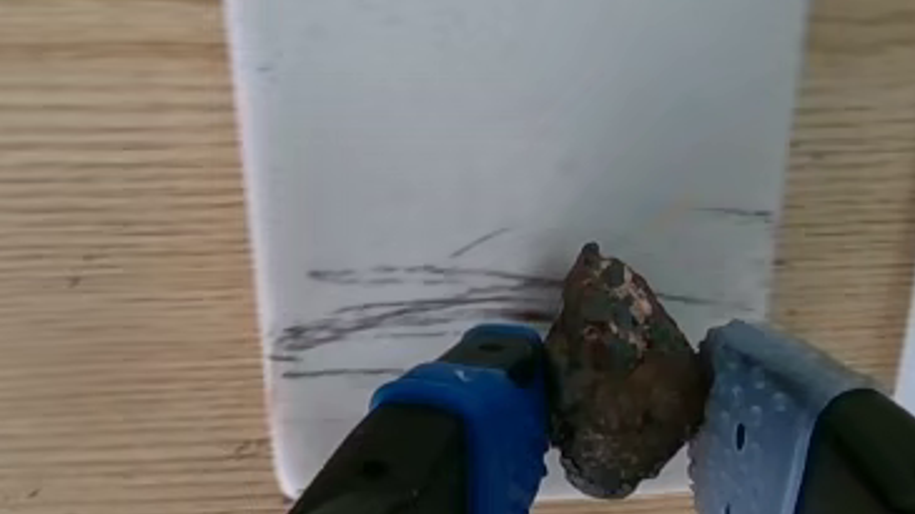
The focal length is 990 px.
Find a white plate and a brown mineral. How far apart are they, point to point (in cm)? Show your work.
White plate: at (502, 48), depth ≈ 9.8 cm
Brown mineral: at (617, 377), depth ≈ 12.5 cm
Gap in the image plane ≈ 3.6 cm
Depth gap = 12.5 - 9.8 = 2.7 cm
Straight-line distance = sqrt(gap in the image plane^2 + depth gap^2) = sqrt(3.6^2 + 2.7^2) = 4.5 cm
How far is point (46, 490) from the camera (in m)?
0.13
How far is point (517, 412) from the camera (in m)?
0.12
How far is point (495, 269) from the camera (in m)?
0.11
